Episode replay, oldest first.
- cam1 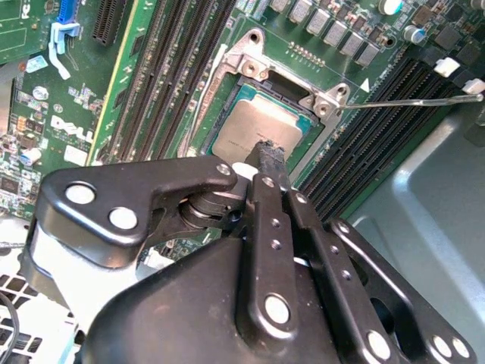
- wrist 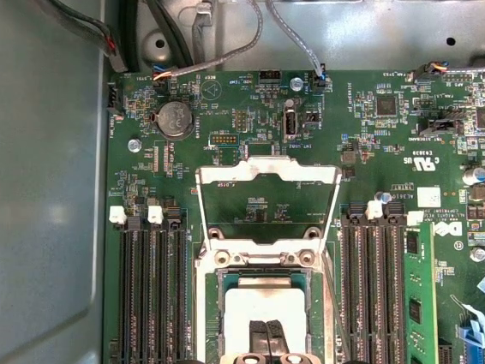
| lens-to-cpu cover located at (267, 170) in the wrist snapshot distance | 14 cm. |
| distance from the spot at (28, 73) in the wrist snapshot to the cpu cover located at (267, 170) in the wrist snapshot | 10 cm. |
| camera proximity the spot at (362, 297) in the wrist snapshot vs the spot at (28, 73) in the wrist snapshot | The spot at (28, 73) in the wrist snapshot. |
